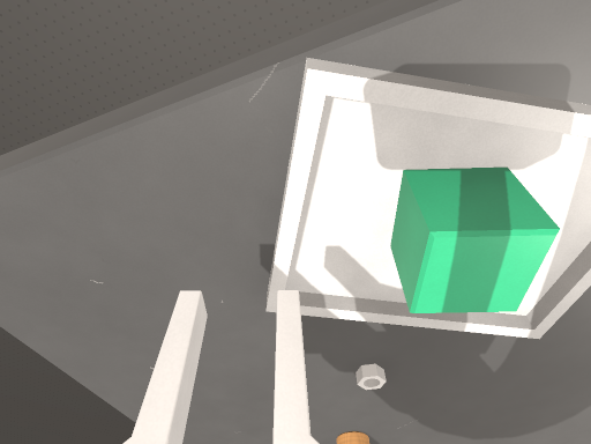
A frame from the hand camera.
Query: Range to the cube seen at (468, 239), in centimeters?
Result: 11.8
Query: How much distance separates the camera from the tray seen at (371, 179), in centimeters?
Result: 15.2
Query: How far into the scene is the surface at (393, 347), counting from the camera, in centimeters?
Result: 23.1
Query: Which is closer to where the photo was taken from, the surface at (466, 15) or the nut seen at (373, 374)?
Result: surface at (466, 15)
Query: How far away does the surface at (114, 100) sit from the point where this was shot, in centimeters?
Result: 95.7
